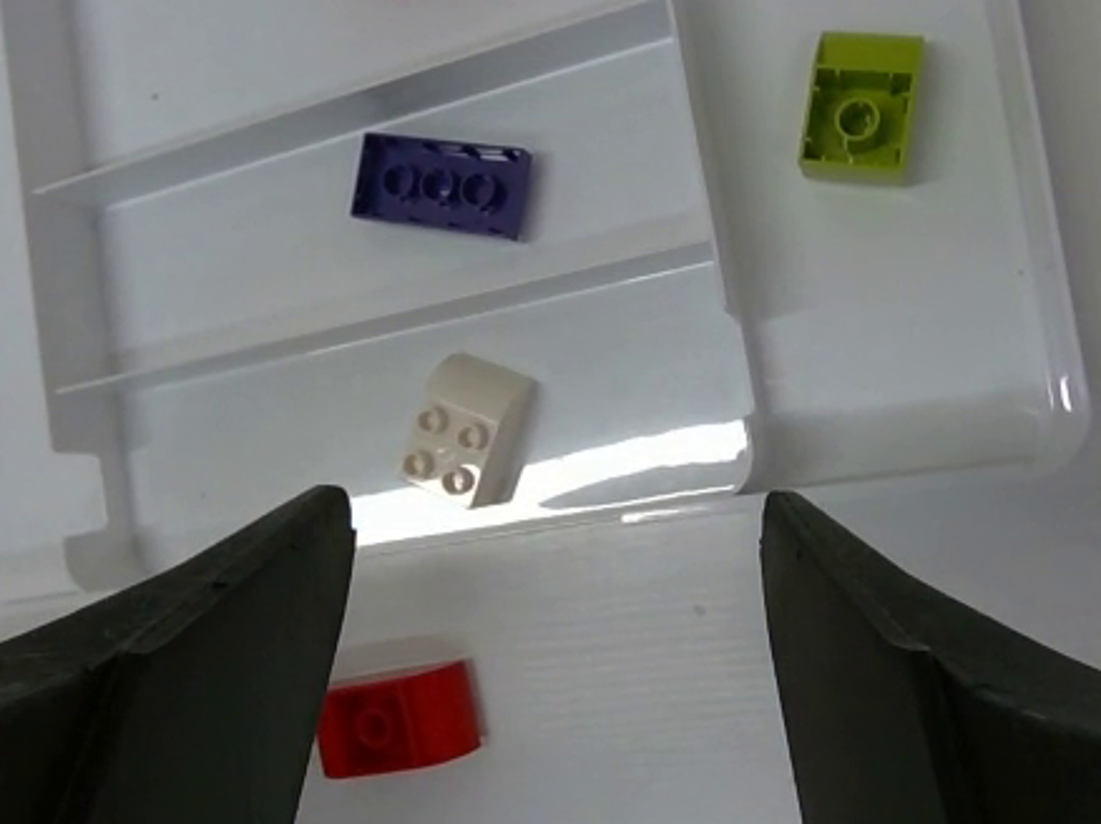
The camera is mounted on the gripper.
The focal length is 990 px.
Q: If the purple-blue brick seen at <426, 182> were exchanged with the lime green brick seen at <865, 74>, would the purple-blue brick seen at <426, 182> have to travel leftward in the camera's view?
A: no
Q: Which sideways nudge to the purple-blue brick seen at <426, 182> is the risky one with the lime green brick seen at <865, 74> nearby, left or right from the camera's view?
A: right
